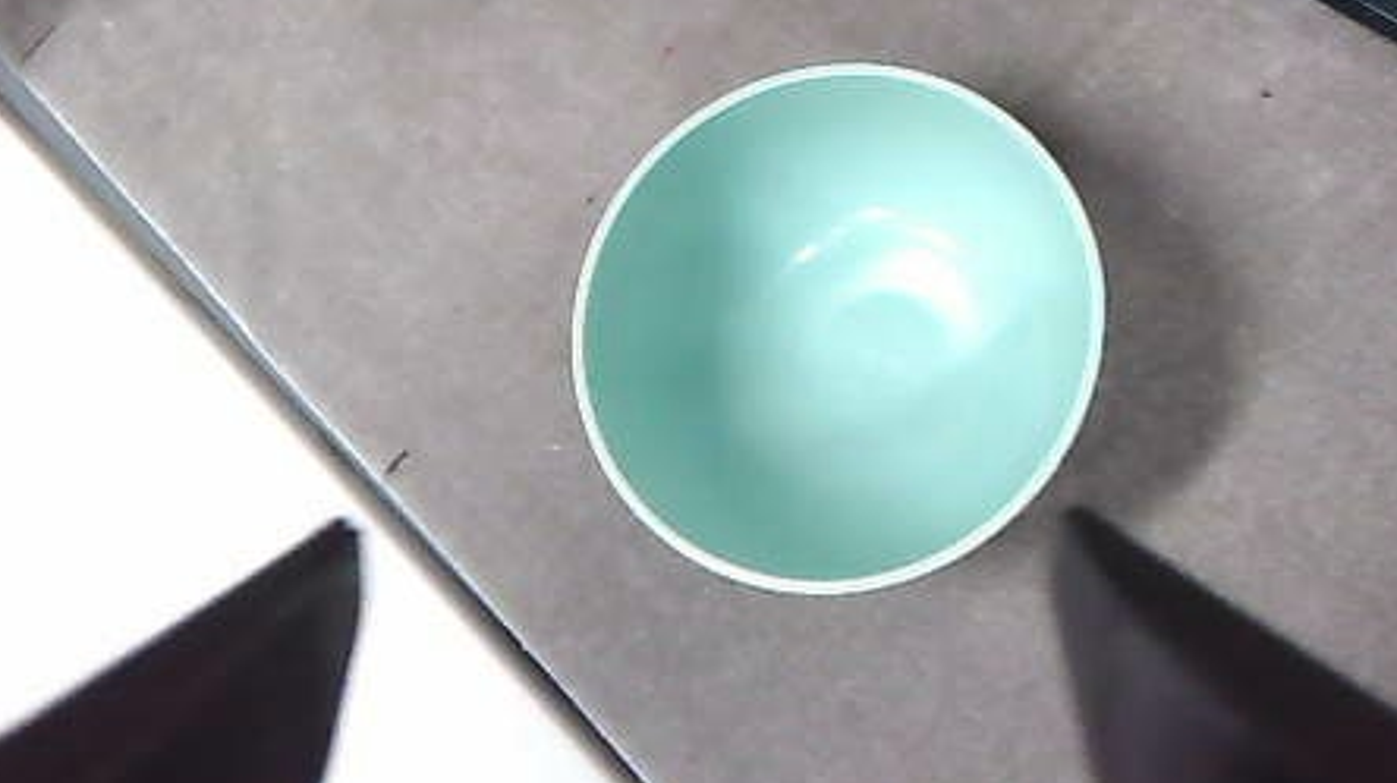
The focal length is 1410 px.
object width the bowl seen at 838,328 ... 11.9 cm
